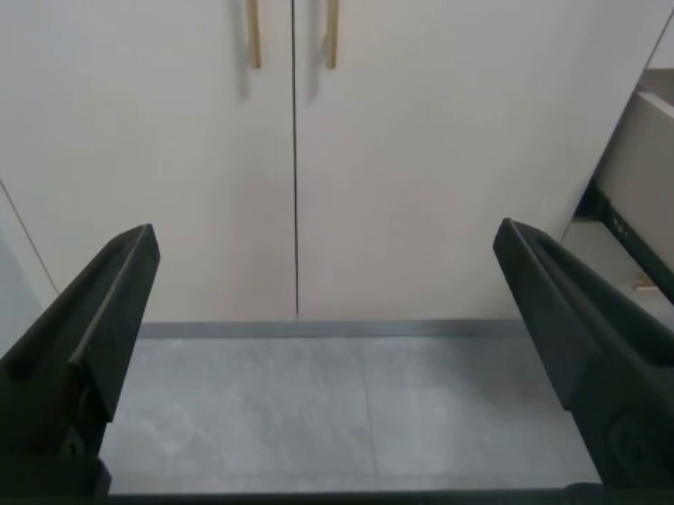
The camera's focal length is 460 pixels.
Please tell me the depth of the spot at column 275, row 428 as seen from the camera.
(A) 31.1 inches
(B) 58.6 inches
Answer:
A
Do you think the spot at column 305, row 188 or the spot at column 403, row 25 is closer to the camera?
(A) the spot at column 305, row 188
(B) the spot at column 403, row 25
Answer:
B
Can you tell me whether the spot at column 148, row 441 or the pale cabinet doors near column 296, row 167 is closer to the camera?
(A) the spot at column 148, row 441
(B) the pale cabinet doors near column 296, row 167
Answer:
B
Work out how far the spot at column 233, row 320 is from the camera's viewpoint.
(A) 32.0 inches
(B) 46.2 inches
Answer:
A
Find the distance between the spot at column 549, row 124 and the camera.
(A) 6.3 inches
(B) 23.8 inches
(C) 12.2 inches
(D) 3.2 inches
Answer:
B
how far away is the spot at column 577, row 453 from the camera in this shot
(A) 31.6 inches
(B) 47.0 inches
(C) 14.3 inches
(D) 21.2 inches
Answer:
A
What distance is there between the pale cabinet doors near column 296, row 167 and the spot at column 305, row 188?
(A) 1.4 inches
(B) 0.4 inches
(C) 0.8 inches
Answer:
A
